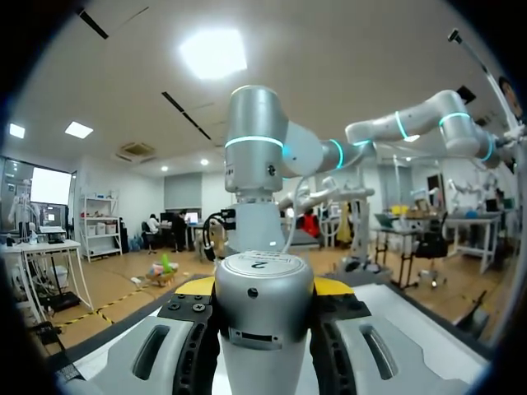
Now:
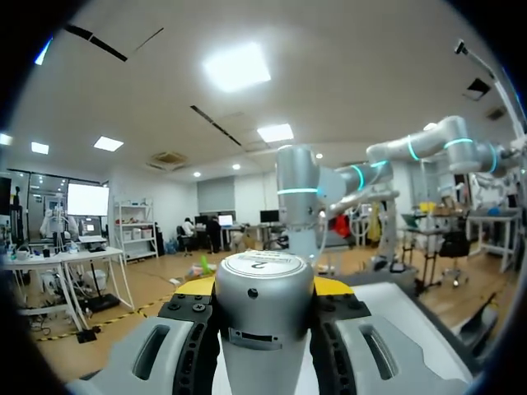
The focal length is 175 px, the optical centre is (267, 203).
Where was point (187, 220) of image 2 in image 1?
[152, 216]
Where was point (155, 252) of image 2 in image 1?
[119, 249]
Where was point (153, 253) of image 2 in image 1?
[117, 250]
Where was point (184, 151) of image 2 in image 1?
[152, 143]
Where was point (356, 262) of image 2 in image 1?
[327, 264]
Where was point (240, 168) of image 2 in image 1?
[208, 164]
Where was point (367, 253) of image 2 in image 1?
[337, 254]
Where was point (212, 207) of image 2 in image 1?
[178, 204]
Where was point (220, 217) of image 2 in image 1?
[185, 214]
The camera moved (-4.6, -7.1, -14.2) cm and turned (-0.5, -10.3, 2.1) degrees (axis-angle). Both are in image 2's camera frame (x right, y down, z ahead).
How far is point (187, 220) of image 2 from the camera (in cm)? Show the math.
In image 1: (152, 216)
Lens distortion: too large to triangulate
Depth ≈ 552.2 cm
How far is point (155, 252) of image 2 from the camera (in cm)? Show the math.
In image 1: (119, 249)
Lens distortion: too large to triangulate
Depth ≈ 404.3 cm
